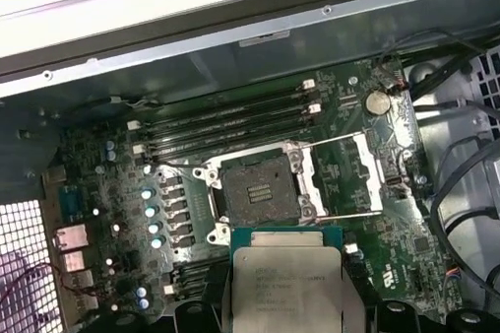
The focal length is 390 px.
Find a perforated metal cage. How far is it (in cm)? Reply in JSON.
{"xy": [3, 243], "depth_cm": 24.8}
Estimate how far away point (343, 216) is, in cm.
31.9
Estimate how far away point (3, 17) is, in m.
0.370
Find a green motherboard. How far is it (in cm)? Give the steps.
Position in the image: (191, 201)
Edge pixels: (91, 246), (430, 184)
Size in the image = sqrt((430 - 91)**2 + (246 - 184)**2) = 345 px
Actual size ~ 28.4 cm
Distance = focal length * actual size / size in the image = 390 * 28.4 / 345 = 32.1 cm
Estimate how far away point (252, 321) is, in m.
0.152
